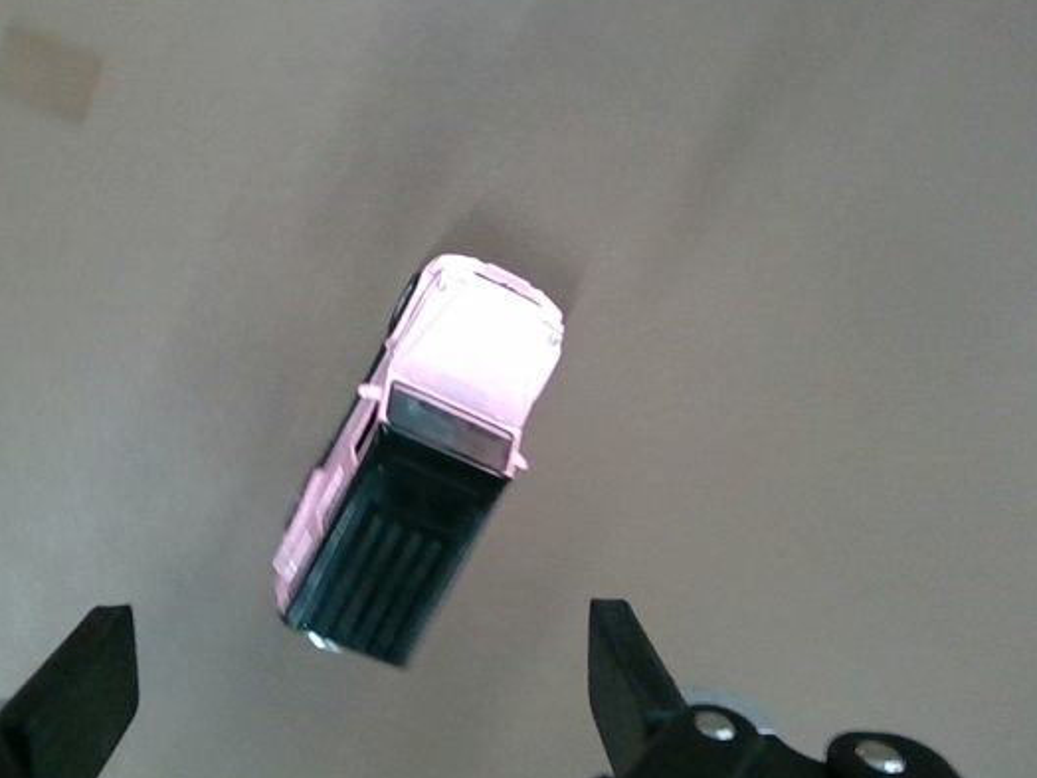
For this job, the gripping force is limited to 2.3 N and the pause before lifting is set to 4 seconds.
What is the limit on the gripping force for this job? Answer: The gripping force is limited to 2.3 N.
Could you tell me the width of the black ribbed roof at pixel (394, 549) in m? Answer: 0.040 metres
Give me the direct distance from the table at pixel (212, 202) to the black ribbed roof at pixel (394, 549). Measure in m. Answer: 0.123 metres
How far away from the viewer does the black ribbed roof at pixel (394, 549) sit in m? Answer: 0.230 metres
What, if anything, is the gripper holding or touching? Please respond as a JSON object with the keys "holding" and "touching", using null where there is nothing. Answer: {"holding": null, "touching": null}
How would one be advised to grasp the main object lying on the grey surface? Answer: It should be gripped gently across its two long sides, with the jaws turned to match its slanted orientation and kept clear of the small side mirrors.
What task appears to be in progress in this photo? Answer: The gripper appears to be positioned to pick up a pink and black toy vehicle.
